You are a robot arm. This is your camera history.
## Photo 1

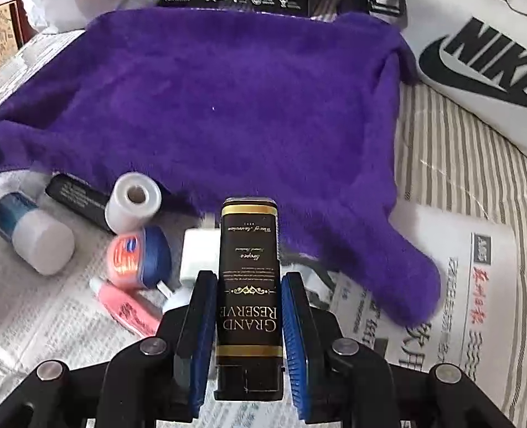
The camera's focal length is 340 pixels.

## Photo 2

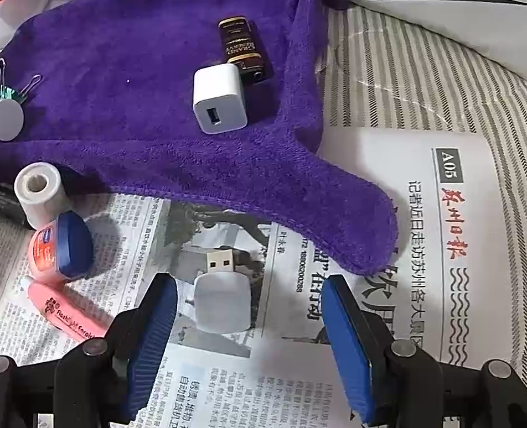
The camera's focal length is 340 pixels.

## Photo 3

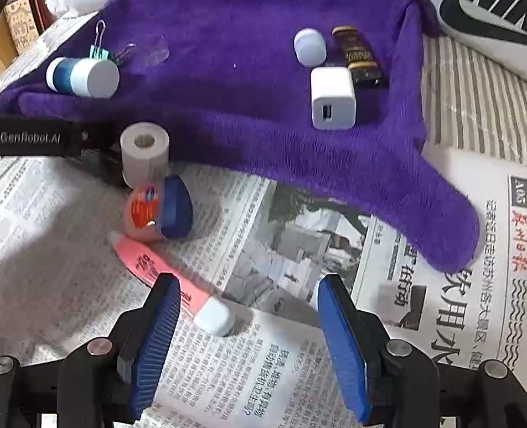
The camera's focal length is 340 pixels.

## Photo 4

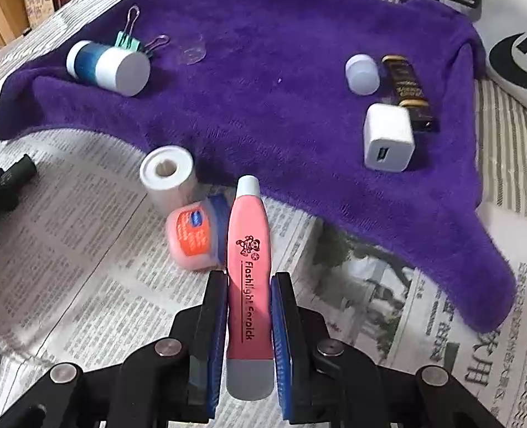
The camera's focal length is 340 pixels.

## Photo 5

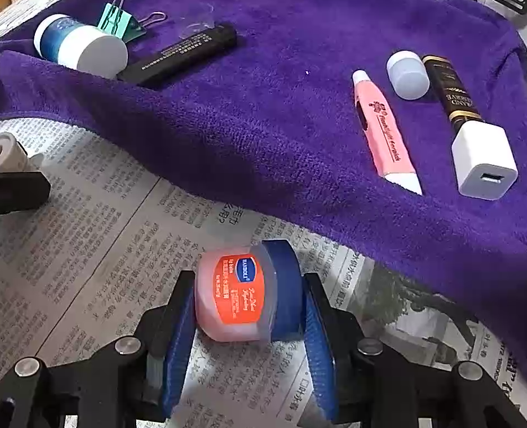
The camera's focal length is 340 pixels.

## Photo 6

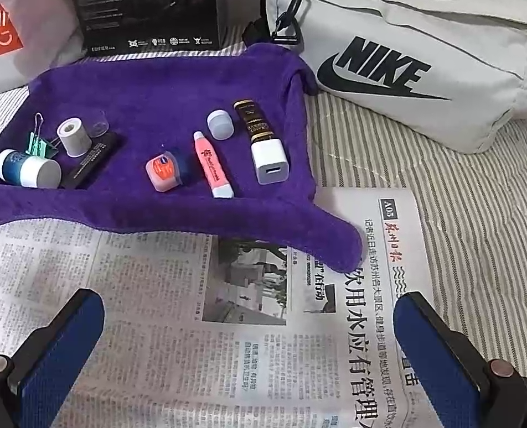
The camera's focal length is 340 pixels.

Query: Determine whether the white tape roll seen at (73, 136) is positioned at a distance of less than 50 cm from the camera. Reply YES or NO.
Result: YES
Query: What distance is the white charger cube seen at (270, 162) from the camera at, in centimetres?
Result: 27.9
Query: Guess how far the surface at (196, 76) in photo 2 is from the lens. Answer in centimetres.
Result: 17.9
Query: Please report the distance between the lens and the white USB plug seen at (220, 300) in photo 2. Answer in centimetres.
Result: 13.2
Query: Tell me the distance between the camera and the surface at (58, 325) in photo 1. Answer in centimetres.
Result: 17.3
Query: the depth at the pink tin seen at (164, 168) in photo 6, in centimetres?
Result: 28.2
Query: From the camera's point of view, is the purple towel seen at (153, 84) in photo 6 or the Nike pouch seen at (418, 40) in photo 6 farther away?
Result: purple towel
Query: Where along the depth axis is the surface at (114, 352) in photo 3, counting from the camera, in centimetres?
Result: 7.3
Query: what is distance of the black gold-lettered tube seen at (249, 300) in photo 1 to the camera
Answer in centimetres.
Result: 11.1
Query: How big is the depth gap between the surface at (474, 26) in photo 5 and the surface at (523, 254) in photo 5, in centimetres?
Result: 9.8
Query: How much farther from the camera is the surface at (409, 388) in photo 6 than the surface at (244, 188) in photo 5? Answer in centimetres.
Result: 6.4
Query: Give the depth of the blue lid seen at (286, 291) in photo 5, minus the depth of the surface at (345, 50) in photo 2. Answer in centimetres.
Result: -11.2
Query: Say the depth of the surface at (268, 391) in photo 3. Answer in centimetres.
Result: 13.6
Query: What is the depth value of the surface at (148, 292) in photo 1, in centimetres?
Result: 18.6
